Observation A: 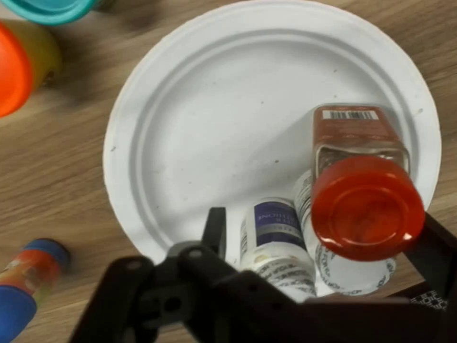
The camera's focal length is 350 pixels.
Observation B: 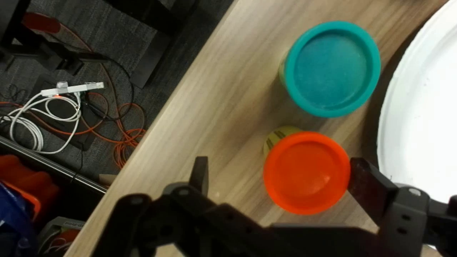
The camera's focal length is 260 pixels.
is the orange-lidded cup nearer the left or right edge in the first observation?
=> left
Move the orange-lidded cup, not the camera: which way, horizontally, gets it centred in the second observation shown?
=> left
